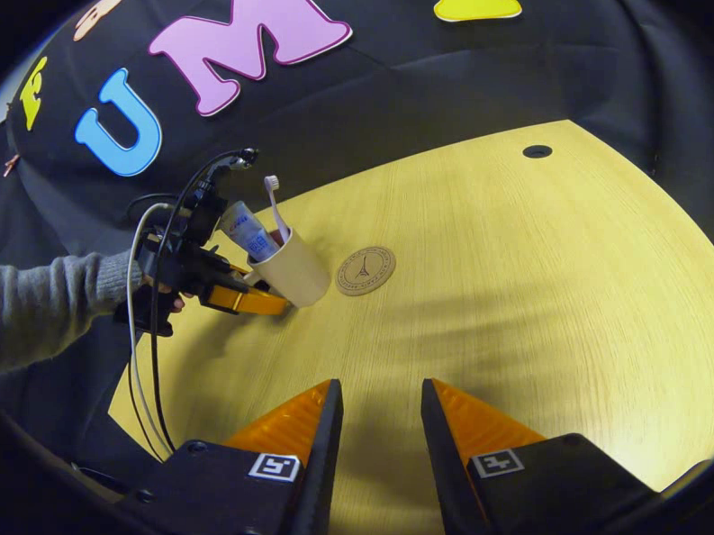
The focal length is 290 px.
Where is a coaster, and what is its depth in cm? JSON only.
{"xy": [366, 269], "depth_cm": 38.9}
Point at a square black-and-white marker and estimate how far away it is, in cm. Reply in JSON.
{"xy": [274, 466], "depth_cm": 6.6}
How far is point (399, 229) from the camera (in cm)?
42.9
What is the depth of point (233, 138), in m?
0.532
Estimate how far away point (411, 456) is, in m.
0.185
